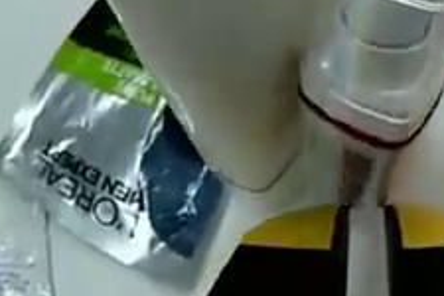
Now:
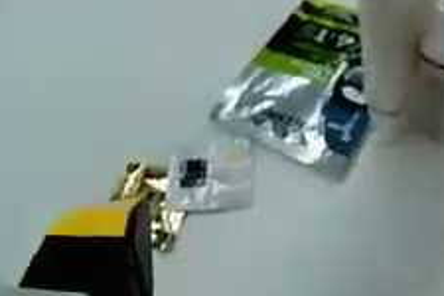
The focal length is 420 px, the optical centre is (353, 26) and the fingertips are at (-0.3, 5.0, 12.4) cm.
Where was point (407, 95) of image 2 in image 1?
[280, 159]
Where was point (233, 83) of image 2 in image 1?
[27, 102]
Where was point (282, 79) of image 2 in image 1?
[88, 97]
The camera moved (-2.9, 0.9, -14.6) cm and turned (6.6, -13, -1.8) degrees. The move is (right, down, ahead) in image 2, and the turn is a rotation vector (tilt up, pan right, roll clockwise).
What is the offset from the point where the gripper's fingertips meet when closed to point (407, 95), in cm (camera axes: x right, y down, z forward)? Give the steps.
Same point in image 1: (280, 159)
Lens distortion: small
With the camera's turn undone = (280, 159) rotated by (-6.6, 13, 1.8) degrees = (370, 211)
Shift in y = 211 − 95 = 116 px
Pixels from centre = 211 − 26 = 185 px
Depth = (focal length × move down − pixels from centre × move ahead) / shift = (420 × 0.9 − 185 × (-14.6)) / 116 = (378 − (-2701)) / 116 = 3079 / 116 = 26.5 cm
Right of the camera ≈ 3.5 cm
Down from the camera ≈ 4.5 cm
Offset = (right, down, depth) − fingertips = (3.5, 4.5, 26.5) − (-0.3, 5.0, 12.4) = (3.8, -0.5, 14.1) cm
Would the fingertips close on that exact spot? no
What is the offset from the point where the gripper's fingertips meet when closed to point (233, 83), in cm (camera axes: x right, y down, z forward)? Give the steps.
Same point in image 1: (27, 102)
Lens distortion: too large to triangulate
Estimated depth ≈ 33.2 cm
Right of the camera ≈ -9.8 cm
Down from the camera ≈ 4.7 cm
Offset = (right, down, depth) − fingertips = (-9.8, 4.7, 33.2) − (-0.3, 5.0, 12.4) = (-9.5, -0.3, 20.8) cm
Would the fingertips close on that exact spot? no
